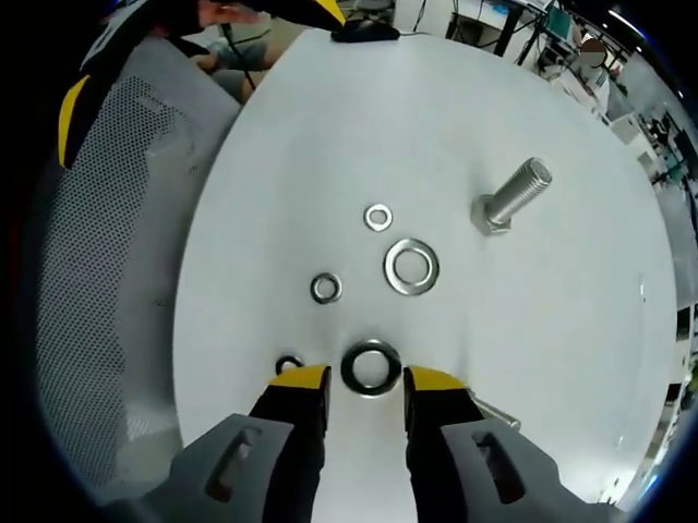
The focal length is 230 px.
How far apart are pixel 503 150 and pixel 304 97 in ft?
0.654

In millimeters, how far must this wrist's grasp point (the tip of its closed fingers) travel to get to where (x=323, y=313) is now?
42

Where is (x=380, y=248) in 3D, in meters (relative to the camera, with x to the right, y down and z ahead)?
(0.014, -0.011, 0.142)

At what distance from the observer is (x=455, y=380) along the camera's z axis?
0.084 metres

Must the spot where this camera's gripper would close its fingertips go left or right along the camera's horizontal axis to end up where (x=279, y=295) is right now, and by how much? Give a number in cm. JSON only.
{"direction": "left", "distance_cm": 5.1}

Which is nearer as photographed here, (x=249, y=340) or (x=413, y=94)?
(x=249, y=340)

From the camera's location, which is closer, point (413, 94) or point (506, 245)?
point (506, 245)

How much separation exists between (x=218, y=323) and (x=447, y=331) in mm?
146

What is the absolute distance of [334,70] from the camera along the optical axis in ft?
0.643

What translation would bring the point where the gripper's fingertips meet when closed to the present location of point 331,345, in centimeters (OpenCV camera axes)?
(-1.9, -1.6, 0.2)

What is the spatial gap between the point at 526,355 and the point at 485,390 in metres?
0.040

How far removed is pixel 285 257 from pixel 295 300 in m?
0.028

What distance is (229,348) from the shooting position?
0.412ft

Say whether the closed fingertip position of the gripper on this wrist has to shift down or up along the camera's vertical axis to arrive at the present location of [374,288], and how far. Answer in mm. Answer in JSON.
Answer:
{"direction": "up", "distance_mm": 49}

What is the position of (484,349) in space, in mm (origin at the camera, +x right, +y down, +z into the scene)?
(82, 54, 126)

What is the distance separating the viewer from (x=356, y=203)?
150 millimetres

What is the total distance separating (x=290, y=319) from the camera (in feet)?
0.430

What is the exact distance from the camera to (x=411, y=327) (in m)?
0.130

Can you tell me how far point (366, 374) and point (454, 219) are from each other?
0.115m

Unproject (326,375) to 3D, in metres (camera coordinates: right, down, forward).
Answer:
(-0.013, 0.048, 0.093)

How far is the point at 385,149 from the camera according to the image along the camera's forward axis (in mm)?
162

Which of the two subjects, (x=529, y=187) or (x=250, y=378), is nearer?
(x=529, y=187)

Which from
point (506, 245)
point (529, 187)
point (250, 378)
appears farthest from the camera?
point (506, 245)

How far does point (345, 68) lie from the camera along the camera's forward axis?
0.197 m

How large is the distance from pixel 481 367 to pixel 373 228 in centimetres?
11.5

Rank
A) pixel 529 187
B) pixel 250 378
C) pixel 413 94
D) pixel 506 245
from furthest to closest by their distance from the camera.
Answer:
pixel 413 94
pixel 506 245
pixel 250 378
pixel 529 187

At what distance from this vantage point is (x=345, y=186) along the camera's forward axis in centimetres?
15.3
